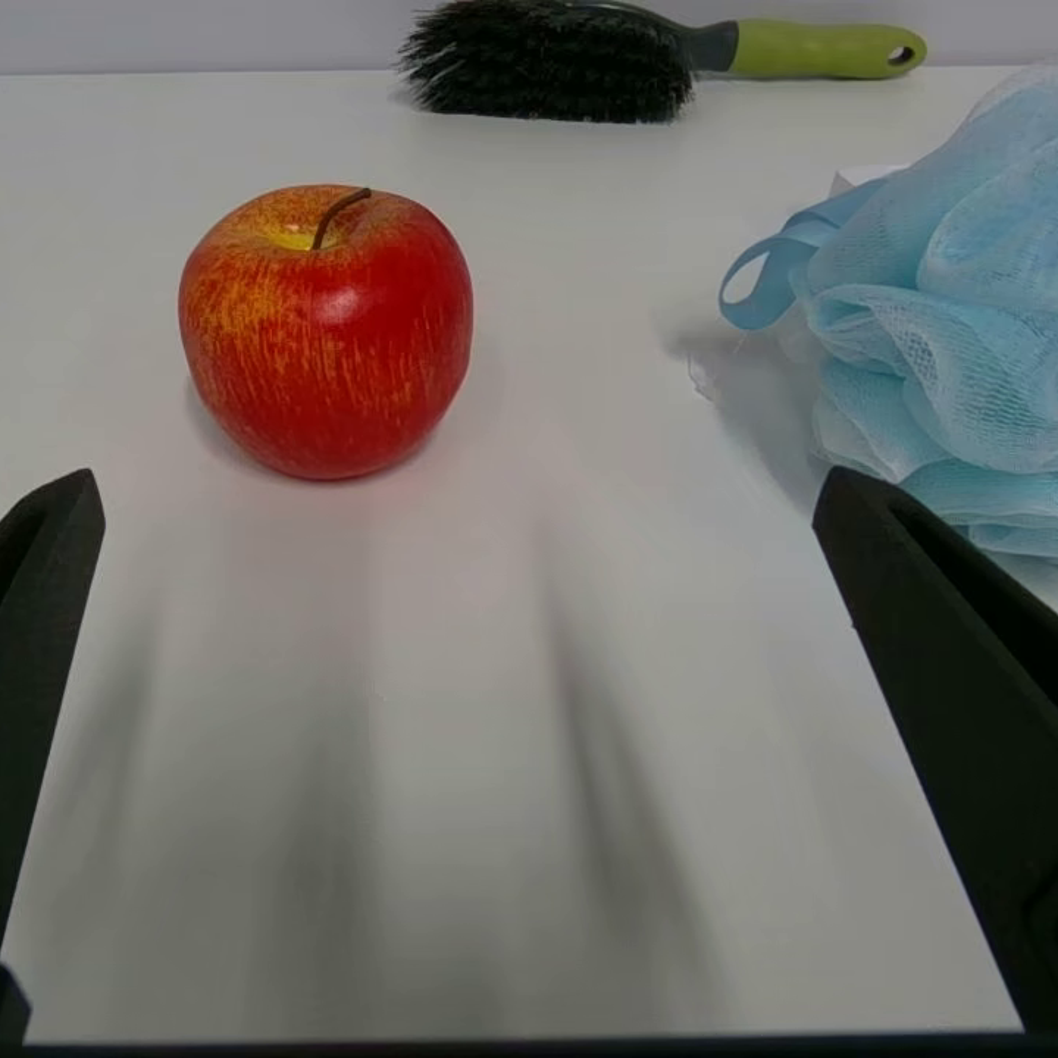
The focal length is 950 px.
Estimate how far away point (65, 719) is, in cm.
21.6
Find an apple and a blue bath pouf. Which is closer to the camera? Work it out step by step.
Apple: pixel (326, 331), depth ~ 23.5 cm
Blue bath pouf: pixel (1048, 310), depth ~ 20.1 cm
Comparison: 20.1 < 23.5
Closer to the camera: blue bath pouf
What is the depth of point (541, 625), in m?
0.236
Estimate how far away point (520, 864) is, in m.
0.188
